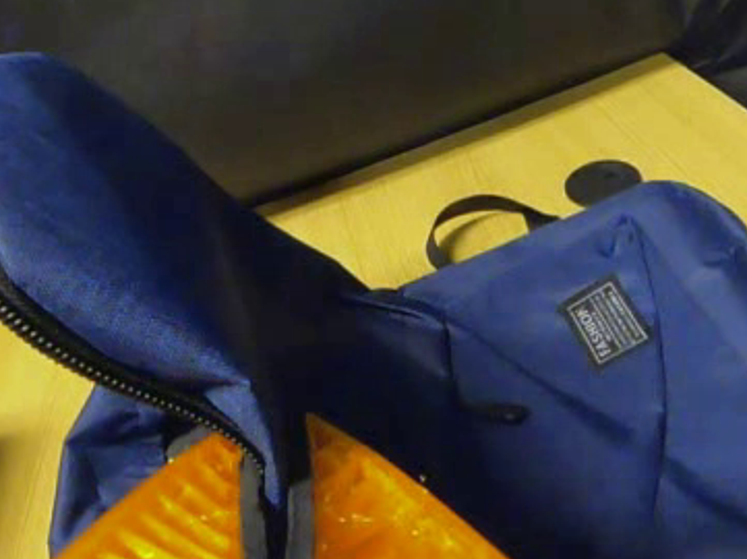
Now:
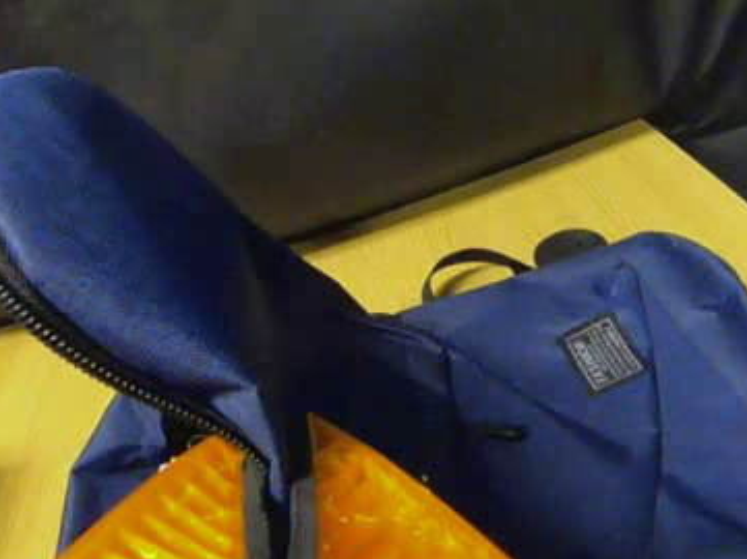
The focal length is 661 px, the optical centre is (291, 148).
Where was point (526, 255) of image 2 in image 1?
[550, 194]
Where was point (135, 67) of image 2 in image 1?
[149, 3]
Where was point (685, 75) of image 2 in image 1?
[707, 8]
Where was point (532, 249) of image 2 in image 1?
[562, 183]
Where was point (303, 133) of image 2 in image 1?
[323, 69]
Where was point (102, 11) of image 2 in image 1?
out of view
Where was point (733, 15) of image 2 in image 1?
out of view
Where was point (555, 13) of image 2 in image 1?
out of view
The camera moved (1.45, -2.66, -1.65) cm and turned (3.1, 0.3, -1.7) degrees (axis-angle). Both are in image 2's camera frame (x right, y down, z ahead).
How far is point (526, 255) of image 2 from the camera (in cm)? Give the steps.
Same point in image 1: (550, 194)
Lens distortion: too large to triangulate
Depth by eye ~ 47.1 cm
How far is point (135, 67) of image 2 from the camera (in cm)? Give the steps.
Same point in image 1: (149, 3)
Lens distortion: too large to triangulate
Depth by eye ~ 45.7 cm
